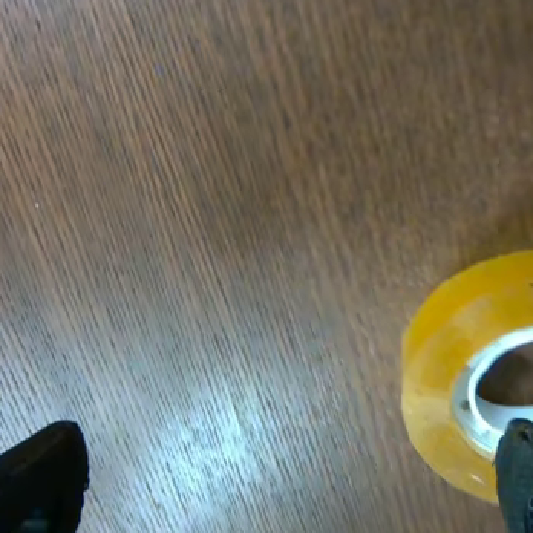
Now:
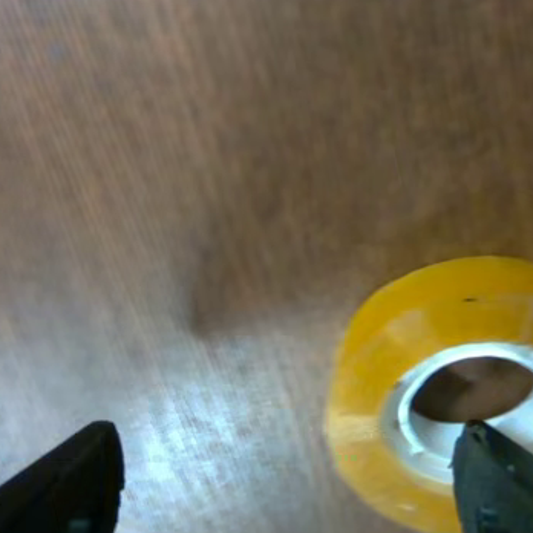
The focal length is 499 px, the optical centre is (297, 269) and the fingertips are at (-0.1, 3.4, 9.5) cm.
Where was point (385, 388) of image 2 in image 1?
[457, 370]
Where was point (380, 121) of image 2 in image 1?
[458, 131]
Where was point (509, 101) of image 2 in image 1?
out of view
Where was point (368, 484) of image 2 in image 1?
[439, 459]
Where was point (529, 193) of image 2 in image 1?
out of view
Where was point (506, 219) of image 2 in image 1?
out of view
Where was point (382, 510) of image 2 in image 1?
[453, 481]
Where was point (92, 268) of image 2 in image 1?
[184, 263]
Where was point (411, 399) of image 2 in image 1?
[477, 381]
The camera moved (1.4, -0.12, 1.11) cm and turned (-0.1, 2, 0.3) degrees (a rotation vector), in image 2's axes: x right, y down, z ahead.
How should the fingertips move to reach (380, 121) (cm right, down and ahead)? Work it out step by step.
In image 1: (458, 131)
Lens distortion: small
Corrected for the turn = (458, 131) rotated by (0.1, -2, -0.3) degrees = (438, 131)
Disparity in x = 438 - 380 = 58 px
Pixels from centre = 438 - 297 = 141 px
Depth = (focal length × move right - pixels from centre × move ahead) / disparity = (499 × 1.4 - 141 × 1.11) / 58 = (698.6 - 156.51) / 58 = 542.09 / 58 = 9.3 cm
Right of the camera = (x - centre x) × depth / focal length = (380 - 297) × 9.3 / 499 = 1.5 cm
Down from the camera = (y - centre y) × depth / focal length = (121 - 269) × 9.3 / 499 = -2.8 cm
From the fingertips = (right, down, depth) - fingertips = (1.5, -2.8, 9.3) - (-0.1, 3.4, 9.5) = (1.6, -6.2, -0.2) cm
Is that point where the fingertips would close? no
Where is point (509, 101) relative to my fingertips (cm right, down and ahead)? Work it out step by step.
In image 1: out of view, so can't triangulate
Estimated depth ≈ 8.9 cm
Right of the camera = (x - centre x) × depth / focal length = (509 - 297) × 8.9 / 499 = 3.8 cm
Down from the camera = (y - centre y) × depth / focal length = (101 - 269) × 8.9 / 499 = -3.0 cm
From the fingertips = (right, down, depth) - fingertips = (3.8, -3.0, 8.9) - (-0.1, 3.4, 9.5) = (3.9, -6.4, -0.6) cm
Is that point where the fingertips would close? no
